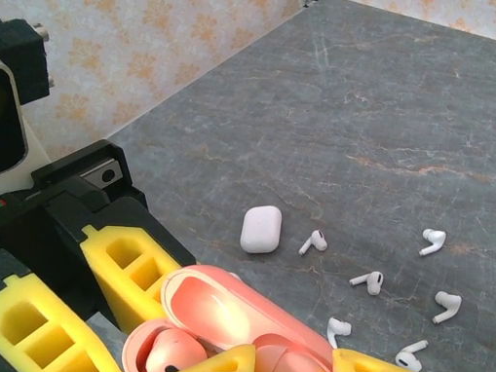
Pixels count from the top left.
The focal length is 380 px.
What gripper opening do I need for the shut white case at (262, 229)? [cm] Around 4.4 cm, I'd say.
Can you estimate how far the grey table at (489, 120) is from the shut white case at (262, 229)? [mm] approx 318 mm
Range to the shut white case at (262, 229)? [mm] 428 mm, roughly.
